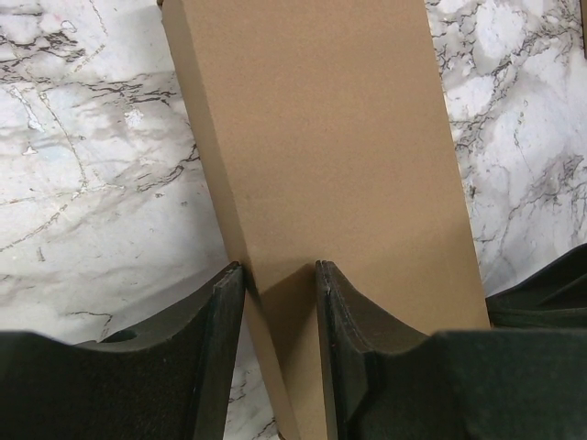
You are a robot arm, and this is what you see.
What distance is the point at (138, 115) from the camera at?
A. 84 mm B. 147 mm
B.
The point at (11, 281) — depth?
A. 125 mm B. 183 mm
A.
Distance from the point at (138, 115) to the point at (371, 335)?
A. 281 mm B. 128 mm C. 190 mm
B.
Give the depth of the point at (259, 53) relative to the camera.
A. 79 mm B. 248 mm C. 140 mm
C.
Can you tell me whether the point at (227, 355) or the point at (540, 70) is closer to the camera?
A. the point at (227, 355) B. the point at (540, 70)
A.
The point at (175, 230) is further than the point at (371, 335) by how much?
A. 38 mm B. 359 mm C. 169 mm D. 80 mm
D.
